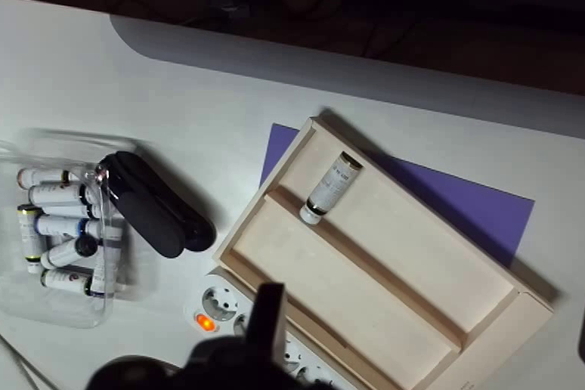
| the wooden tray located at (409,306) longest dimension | 285mm |
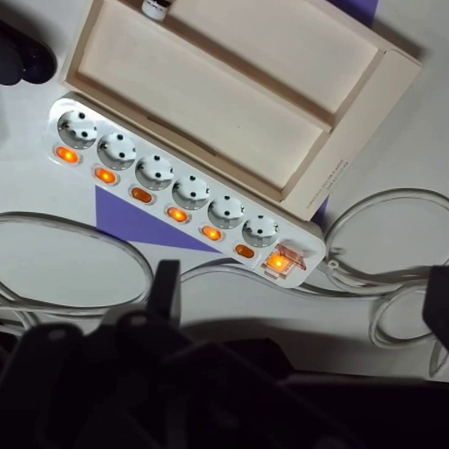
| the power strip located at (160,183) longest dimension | 313mm |
